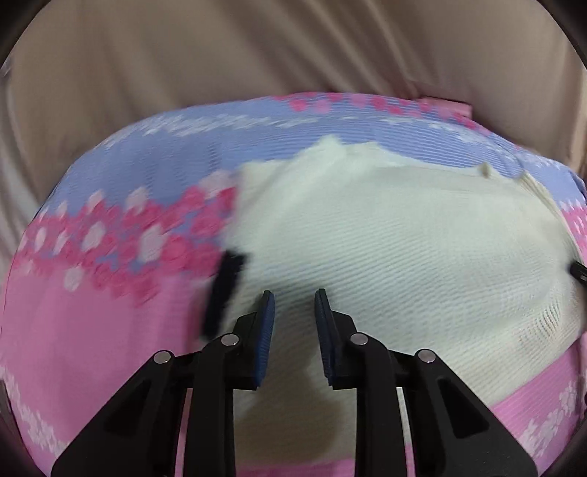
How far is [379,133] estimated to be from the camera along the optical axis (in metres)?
0.284

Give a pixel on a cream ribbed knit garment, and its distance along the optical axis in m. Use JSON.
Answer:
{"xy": [385, 249], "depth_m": 0.136}

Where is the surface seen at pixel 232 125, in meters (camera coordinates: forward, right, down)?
(0.298, -0.090, -0.167)

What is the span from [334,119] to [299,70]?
0.519 ft

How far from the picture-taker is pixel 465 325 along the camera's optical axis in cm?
10.0

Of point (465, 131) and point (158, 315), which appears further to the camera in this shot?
point (465, 131)

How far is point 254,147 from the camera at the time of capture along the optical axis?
265 millimetres

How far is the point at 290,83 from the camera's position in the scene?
37.4cm

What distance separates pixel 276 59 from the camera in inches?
12.85

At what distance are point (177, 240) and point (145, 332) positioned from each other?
8.1 centimetres

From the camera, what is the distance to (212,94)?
36.3cm

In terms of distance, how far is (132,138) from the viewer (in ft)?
0.976

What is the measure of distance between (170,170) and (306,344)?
24.4cm

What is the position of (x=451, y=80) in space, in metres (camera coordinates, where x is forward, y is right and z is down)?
(0.294, 0.327, -0.327)

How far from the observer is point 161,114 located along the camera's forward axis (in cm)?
33.3

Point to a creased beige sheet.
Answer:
(183, 54)

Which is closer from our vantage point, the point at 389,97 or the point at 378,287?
the point at 378,287

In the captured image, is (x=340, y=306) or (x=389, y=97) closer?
(x=340, y=306)

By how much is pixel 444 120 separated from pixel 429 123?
0.087 m
